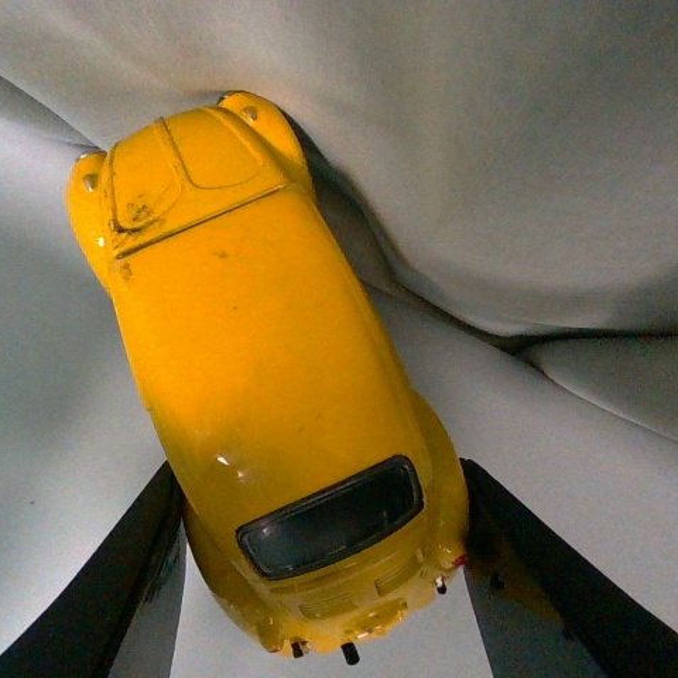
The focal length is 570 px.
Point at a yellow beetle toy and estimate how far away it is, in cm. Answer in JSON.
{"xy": [263, 410], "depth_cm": 7.3}
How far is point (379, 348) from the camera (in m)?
0.076
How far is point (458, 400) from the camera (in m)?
0.131
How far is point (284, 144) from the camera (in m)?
0.083
